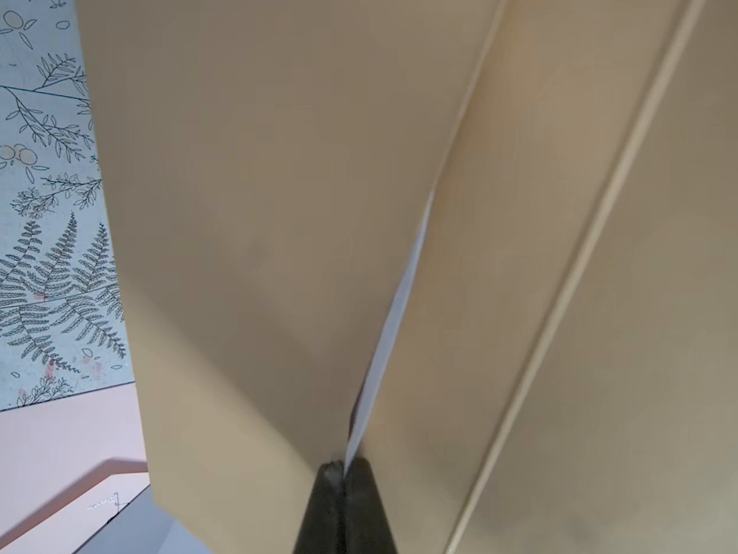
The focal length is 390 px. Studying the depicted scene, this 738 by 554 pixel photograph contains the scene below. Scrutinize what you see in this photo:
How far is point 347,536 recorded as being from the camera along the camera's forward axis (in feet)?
0.238

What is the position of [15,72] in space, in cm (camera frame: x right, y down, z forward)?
(-21.9, -11.8, 22.1)

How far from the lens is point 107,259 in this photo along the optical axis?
0.270 m

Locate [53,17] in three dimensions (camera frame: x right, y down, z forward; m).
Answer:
(-0.204, -0.157, 0.231)

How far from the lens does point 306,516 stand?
7.5 cm

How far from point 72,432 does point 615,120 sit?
0.342 m

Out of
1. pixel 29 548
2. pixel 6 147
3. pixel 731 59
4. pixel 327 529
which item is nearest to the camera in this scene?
pixel 731 59

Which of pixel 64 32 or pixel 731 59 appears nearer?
pixel 731 59

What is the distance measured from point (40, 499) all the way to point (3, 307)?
0.124m

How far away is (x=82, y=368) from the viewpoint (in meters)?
0.267

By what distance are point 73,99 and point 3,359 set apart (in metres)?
0.163

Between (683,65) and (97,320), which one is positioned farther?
(97,320)

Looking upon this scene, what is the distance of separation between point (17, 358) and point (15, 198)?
0.095 m

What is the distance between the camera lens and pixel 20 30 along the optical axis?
0.220 m

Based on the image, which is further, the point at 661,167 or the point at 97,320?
the point at 97,320

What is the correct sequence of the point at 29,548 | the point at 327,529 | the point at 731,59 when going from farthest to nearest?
the point at 29,548, the point at 327,529, the point at 731,59

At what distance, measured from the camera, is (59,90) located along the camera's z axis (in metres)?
0.238

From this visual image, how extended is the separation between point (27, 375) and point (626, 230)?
32.6 cm

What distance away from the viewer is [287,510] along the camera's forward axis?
0.123 meters

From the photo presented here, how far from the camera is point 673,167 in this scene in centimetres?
5.0

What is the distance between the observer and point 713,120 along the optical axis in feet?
0.156

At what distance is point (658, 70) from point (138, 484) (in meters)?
0.365

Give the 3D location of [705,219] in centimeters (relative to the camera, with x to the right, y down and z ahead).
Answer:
(4.1, -0.7, 5.1)
